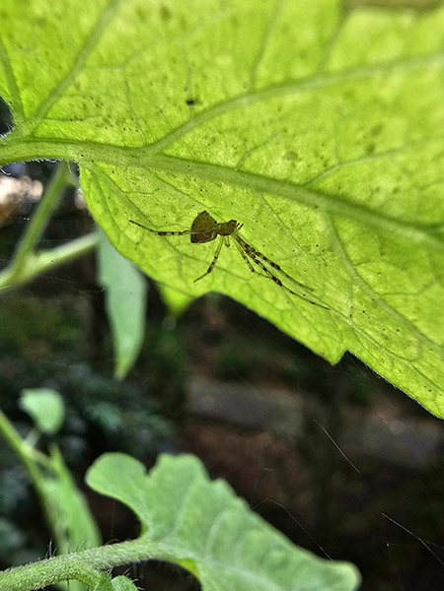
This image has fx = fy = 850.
Operator: Find the depth of the spider seen at (x=228, y=230).
Robot: Around 77 millimeters
Operator: Find the depth of the green plant stem seen at (x=40, y=216).
Robot: Around 111 millimeters
Operator: How long is the spider seen at (x=228, y=230) at its longest point?
Robot: Around 20 millimeters
